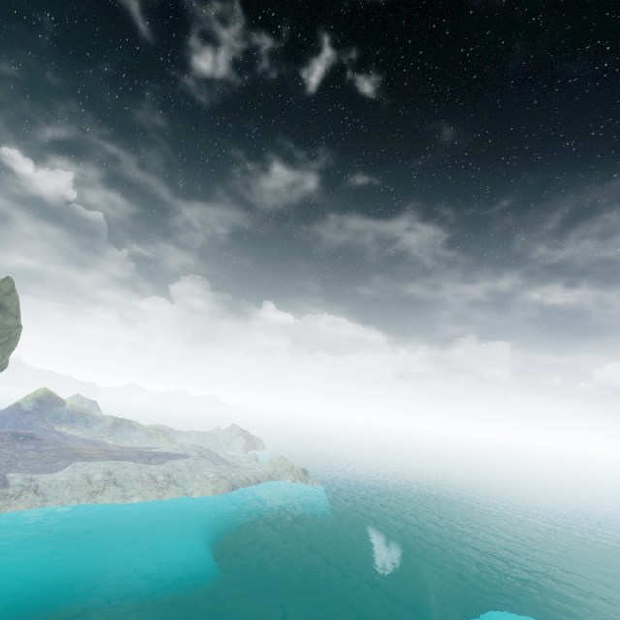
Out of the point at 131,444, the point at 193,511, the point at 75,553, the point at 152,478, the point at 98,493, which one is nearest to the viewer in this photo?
the point at 75,553

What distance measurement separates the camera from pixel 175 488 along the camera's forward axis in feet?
140

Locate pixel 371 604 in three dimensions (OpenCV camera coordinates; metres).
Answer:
(7.76, 37.20, 39.09)

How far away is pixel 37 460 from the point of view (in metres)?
39.0

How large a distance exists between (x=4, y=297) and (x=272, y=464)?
5439 cm

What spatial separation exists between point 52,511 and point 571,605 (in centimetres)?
7044

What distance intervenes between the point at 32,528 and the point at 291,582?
31.6 metres

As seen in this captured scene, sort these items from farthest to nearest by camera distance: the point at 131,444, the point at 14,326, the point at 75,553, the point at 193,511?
the point at 131,444 → the point at 14,326 → the point at 193,511 → the point at 75,553

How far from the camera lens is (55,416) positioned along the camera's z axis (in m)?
59.7

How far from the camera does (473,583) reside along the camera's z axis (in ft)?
159

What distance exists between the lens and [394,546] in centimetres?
5972

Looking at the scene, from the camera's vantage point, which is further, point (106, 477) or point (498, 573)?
point (498, 573)

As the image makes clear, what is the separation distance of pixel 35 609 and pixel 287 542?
1362 inches

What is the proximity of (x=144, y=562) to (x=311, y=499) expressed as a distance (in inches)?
1280

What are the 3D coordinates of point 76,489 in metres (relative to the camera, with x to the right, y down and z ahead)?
(-27.19, 20.89, 36.03)

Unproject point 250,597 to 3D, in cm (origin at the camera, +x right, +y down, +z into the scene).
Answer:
(-723, 3486, 3762)

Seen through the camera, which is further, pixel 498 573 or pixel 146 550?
pixel 498 573

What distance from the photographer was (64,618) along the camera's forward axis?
24312 millimetres

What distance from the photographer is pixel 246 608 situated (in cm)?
3522

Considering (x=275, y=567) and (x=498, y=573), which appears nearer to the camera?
(x=275, y=567)

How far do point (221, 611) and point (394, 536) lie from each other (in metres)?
48.0

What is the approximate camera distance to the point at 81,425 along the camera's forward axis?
61.2 metres

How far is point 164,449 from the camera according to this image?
180 ft
